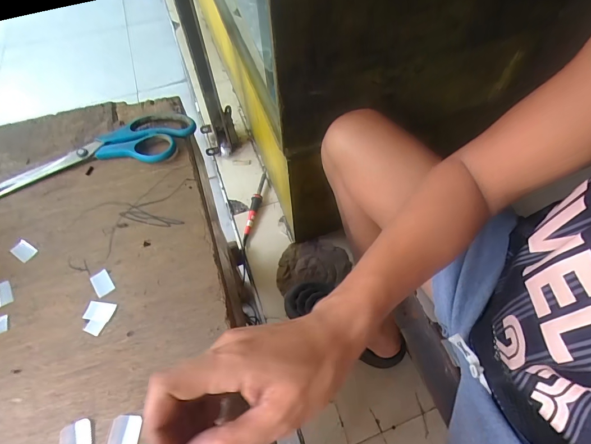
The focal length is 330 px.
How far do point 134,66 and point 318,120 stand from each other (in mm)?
1587

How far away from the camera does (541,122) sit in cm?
26.7

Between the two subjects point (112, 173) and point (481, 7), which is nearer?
point (112, 173)

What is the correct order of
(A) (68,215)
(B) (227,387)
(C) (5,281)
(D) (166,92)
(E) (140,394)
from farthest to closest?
1. (D) (166,92)
2. (A) (68,215)
3. (C) (5,281)
4. (E) (140,394)
5. (B) (227,387)

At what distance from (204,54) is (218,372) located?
0.837 meters

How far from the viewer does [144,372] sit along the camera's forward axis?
0.888ft

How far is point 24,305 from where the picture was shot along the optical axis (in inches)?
12.04

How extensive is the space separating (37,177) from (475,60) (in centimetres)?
66.0

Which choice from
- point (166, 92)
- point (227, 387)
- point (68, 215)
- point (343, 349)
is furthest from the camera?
point (166, 92)

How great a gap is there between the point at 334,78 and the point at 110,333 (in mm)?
423

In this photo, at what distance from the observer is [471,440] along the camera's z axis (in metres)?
0.382

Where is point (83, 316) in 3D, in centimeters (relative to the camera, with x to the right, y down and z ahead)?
(-18.7, 8.4, 29.9)

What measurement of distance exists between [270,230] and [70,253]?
1.962 ft

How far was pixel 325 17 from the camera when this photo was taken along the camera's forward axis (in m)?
0.393

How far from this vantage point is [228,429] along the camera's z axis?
19.3 centimetres

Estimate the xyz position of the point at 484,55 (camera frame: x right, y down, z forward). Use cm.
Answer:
(31.7, -27.9, 55.4)

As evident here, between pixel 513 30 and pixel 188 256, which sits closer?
pixel 188 256

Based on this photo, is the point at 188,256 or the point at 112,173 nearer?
the point at 188,256

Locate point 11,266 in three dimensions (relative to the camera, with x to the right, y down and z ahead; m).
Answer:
(-0.273, 0.043, 0.327)

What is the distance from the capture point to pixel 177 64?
1553mm

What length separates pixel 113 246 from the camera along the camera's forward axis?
336mm

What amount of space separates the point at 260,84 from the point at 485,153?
1.721 ft

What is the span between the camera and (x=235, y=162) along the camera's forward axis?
41.97 inches
